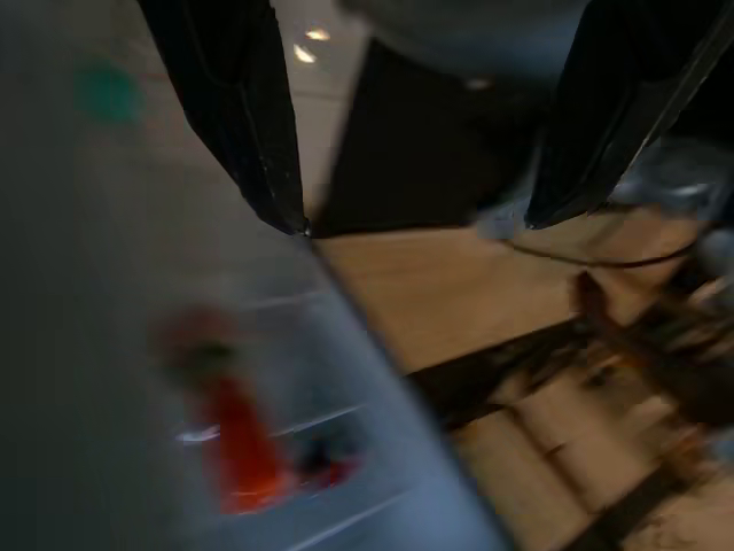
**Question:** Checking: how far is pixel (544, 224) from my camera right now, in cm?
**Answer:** 11.0 centimeters

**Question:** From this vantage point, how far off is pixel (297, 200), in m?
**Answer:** 0.104 meters

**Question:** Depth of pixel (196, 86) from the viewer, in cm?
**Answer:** 7.0 centimeters

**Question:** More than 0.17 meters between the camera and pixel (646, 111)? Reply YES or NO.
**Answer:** NO

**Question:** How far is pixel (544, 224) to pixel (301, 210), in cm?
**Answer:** 5.9 centimeters

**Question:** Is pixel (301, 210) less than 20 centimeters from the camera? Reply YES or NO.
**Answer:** YES

